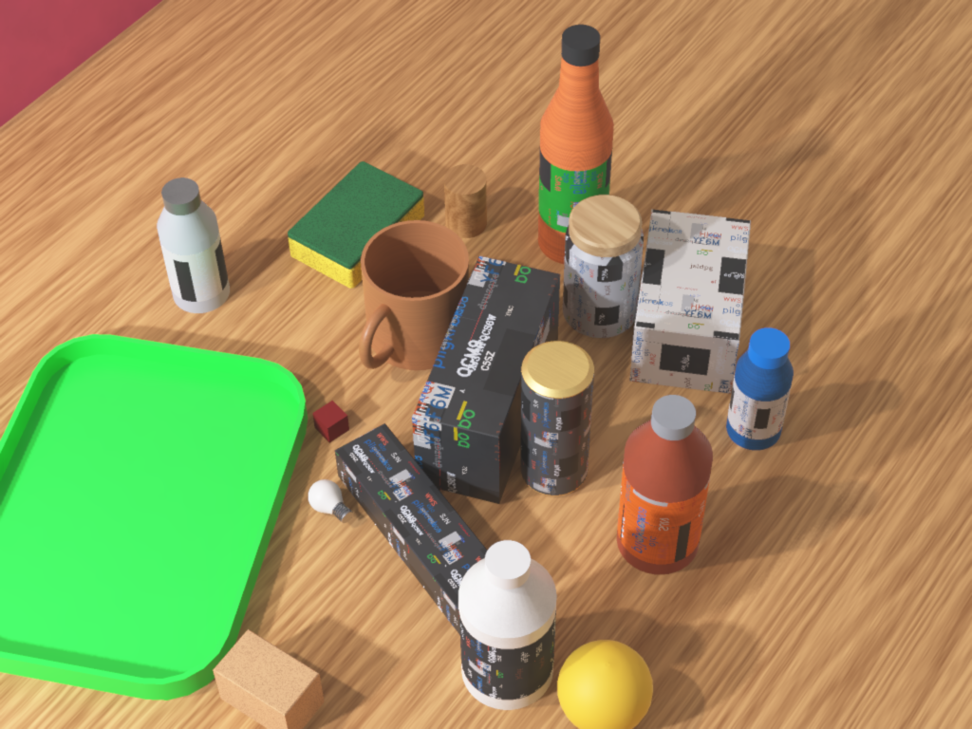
A straight line from the can at (555, 417) to the block at (330, 421) would be 0.2 m long.
